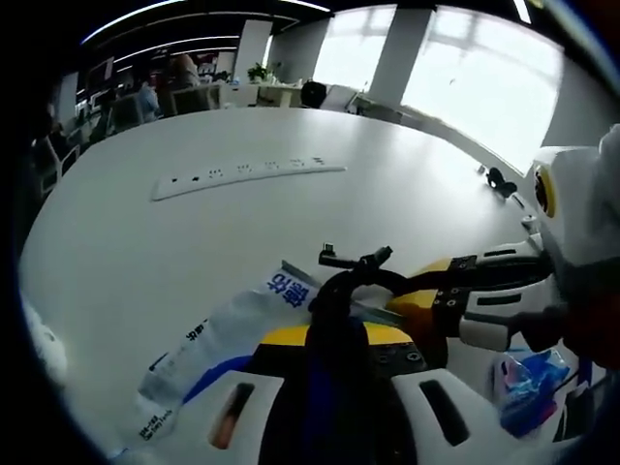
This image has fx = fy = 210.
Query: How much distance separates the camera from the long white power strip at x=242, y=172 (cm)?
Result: 25.4 cm.
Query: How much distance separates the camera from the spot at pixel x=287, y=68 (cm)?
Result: 357.6 cm.
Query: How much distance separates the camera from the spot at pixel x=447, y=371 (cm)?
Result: 5.7 cm.
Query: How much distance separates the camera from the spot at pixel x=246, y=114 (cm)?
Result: 52.6 cm.
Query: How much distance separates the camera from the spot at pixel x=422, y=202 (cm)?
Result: 31.1 cm.
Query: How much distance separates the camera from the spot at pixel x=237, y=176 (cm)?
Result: 24.5 cm.
